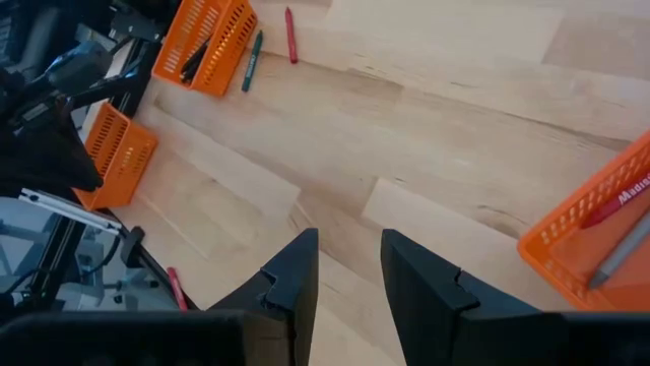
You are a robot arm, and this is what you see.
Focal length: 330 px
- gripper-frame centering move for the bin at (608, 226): right: 18 cm and down: 5 cm
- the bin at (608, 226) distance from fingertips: 21 cm
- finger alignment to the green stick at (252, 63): left: 11 cm and up: 5 cm
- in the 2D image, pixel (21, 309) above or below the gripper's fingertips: below
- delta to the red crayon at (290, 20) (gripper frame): left: 5 cm, up: 11 cm and forward: 38 cm
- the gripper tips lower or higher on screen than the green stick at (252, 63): lower
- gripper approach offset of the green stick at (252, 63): 38 cm
